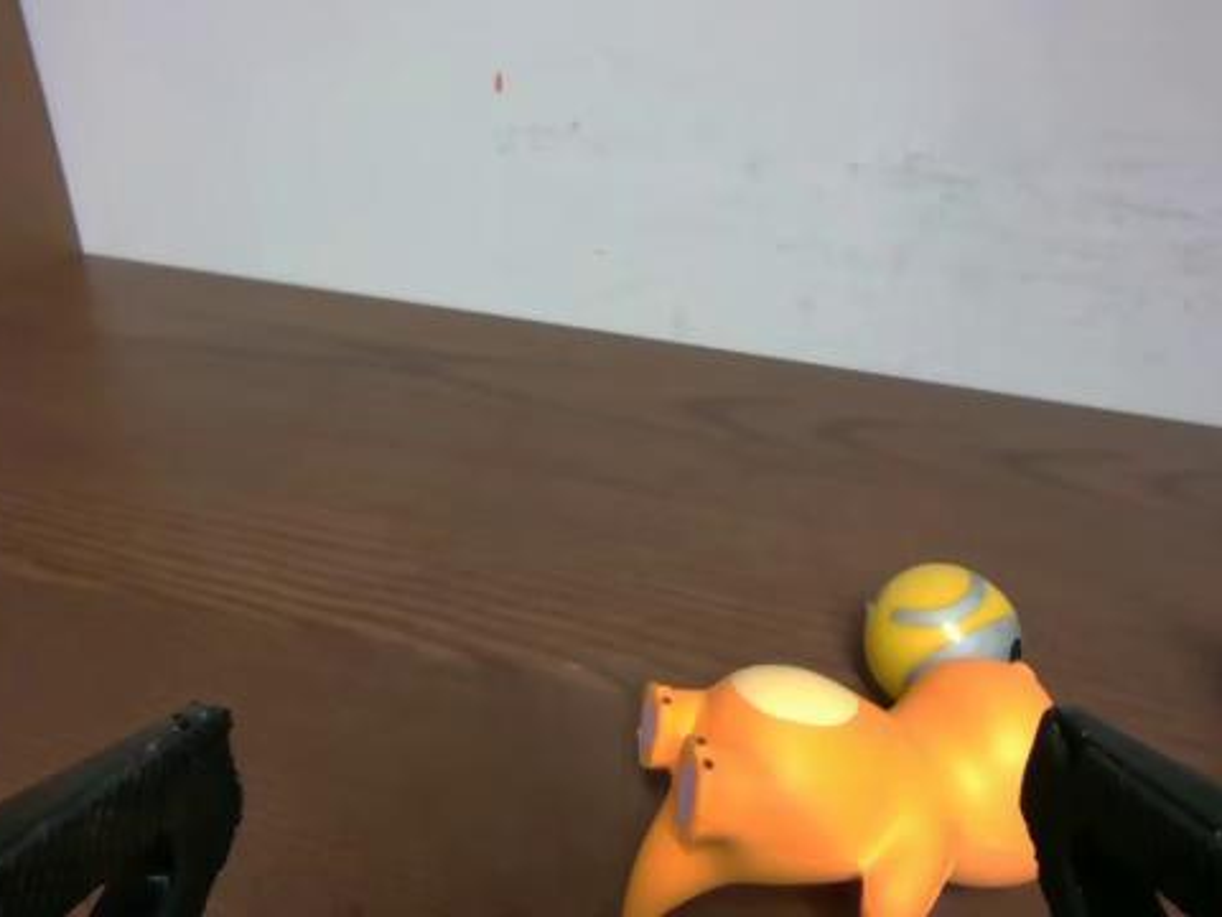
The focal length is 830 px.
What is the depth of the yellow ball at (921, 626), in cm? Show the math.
True span ≈ 5.3 cm
Opposite edges: (867, 644), (1005, 599)
Span in the image = √((1005 − 867)² + (644 − 599)²) = 145 px
Depth = focal length × true span / span in the image = 830 × 5.3 / 145 = 30.3 cm
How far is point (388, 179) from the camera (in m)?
0.582
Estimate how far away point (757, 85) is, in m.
0.513
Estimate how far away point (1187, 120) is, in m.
0.486
